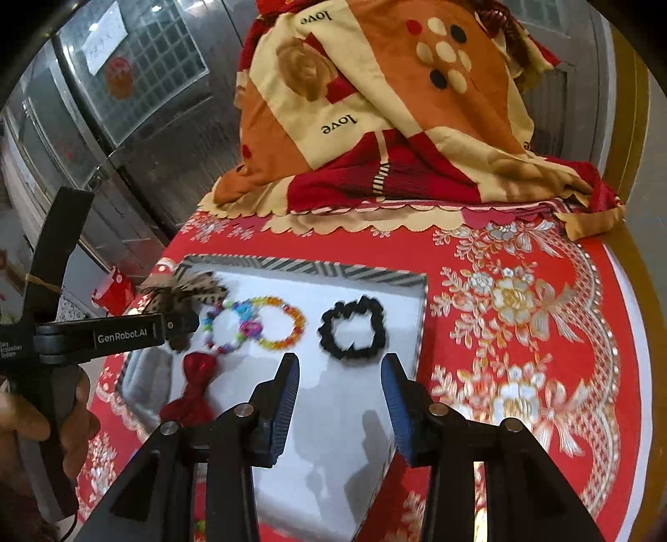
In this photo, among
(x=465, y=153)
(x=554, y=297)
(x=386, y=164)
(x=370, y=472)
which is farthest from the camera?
(x=386, y=164)

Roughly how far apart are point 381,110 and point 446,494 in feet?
1.358

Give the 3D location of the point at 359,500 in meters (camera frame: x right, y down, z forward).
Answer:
(0.018, 0.155, 0.149)

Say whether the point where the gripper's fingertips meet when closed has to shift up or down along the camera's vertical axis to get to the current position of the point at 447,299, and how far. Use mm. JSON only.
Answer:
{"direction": "up", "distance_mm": 33}

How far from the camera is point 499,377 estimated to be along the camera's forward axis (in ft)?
0.575

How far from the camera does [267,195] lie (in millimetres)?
377

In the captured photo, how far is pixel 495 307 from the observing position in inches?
8.28

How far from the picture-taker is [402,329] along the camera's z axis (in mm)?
222

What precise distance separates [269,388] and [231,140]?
0.753 metres

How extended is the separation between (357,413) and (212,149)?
80.7 centimetres

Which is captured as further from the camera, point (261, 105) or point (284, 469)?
point (261, 105)

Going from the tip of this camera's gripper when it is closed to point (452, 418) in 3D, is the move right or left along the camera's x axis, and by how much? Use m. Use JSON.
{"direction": "right", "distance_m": 0.037}

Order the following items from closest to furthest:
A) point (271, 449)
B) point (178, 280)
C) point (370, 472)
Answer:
point (271, 449), point (370, 472), point (178, 280)

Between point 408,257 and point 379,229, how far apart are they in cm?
5.6

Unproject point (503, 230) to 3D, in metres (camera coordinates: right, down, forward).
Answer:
(0.203, -0.079, 0.257)

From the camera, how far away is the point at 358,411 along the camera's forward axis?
0.192 m

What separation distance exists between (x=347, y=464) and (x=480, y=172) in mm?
363

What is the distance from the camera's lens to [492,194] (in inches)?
10.50

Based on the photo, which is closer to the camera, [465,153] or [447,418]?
[447,418]

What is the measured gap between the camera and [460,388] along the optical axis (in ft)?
0.598

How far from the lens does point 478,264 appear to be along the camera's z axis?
0.241 metres

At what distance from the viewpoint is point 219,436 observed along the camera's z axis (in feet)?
0.211

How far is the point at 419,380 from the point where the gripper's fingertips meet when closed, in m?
0.100

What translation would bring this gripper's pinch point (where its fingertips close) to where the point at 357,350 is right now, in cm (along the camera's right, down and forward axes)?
(1.6, 0.9, 8.1)

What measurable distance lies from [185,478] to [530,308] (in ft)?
0.908

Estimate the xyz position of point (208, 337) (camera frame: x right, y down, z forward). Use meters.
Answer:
(-0.149, 0.048, 0.270)
